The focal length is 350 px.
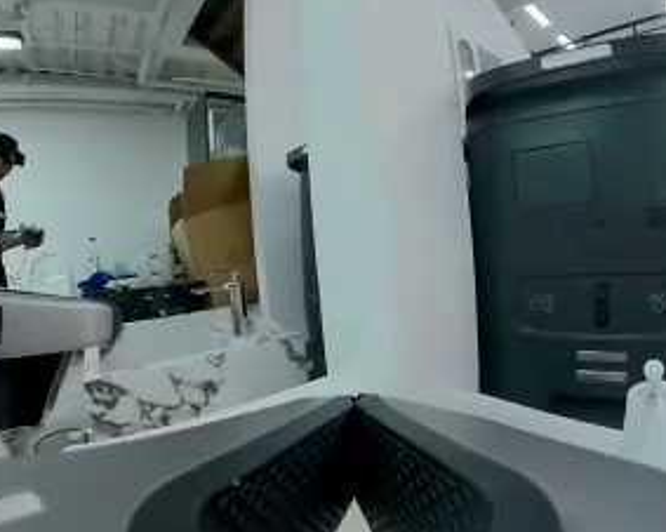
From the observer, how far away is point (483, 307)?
2.374 ft

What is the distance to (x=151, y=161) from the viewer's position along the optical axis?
366.1cm

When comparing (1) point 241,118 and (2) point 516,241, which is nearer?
(2) point 516,241

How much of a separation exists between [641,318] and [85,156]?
14.580 ft

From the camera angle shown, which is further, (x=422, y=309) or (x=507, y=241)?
(x=507, y=241)

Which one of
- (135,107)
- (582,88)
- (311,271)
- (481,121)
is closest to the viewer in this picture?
(582,88)

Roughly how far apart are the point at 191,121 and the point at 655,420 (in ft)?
9.594

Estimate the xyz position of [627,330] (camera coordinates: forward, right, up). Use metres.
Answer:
(0.529, 0.534, -0.133)

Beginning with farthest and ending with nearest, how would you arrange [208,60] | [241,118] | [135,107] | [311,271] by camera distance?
[135,107]
[208,60]
[241,118]
[311,271]

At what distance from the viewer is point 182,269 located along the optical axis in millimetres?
1834

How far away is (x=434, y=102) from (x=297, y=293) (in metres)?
1.033

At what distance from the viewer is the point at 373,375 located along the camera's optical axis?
568 millimetres

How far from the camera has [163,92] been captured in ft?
11.694

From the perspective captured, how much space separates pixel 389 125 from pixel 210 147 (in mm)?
2020

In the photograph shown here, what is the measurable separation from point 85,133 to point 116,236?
1.195m

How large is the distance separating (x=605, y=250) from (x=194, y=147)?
2601 mm

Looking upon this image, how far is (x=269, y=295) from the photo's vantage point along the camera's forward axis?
1503mm

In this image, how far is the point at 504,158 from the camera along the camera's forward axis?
2.119ft

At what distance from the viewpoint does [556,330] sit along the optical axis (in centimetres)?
61.8

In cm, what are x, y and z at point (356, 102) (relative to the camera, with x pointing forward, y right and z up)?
(55.4, 3.7, 27.4)

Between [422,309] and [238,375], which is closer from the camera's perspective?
[422,309]

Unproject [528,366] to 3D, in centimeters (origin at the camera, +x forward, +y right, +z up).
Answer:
(66.4, 39.8, -21.4)

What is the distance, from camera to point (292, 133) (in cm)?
136.6
